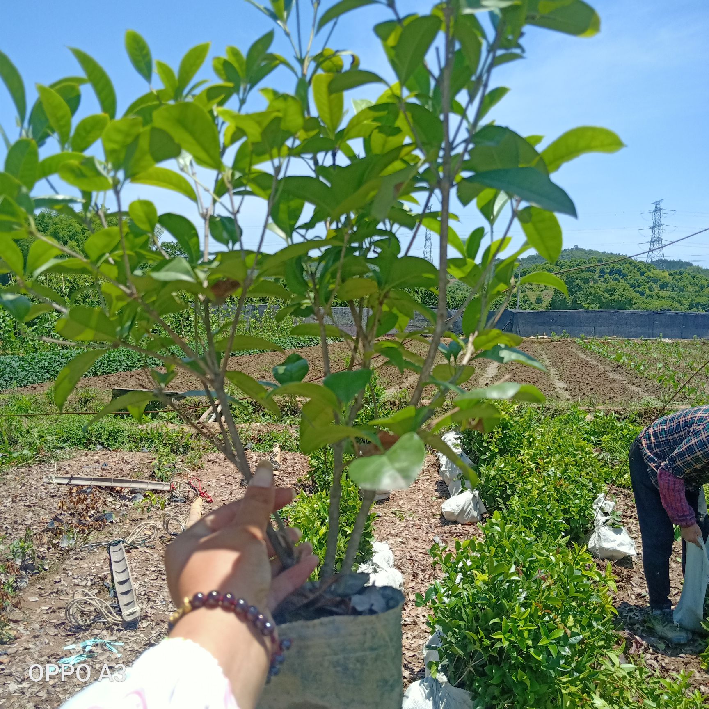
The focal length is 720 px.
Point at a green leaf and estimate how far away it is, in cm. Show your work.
Pixel: (529, 188)
Endpoints: (478, 172), (575, 207)
Span in pixels = sqrt((575 - 478)**2 + (207 - 172)**2) = 103 px
Physical span ~ 8.5 cm
Distance from the camera = focal length * physical span / span in pixels = 720 * 8.5 / 103 = 59.4 cm
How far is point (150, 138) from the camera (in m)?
0.621
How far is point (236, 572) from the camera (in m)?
0.652
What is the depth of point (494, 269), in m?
0.777
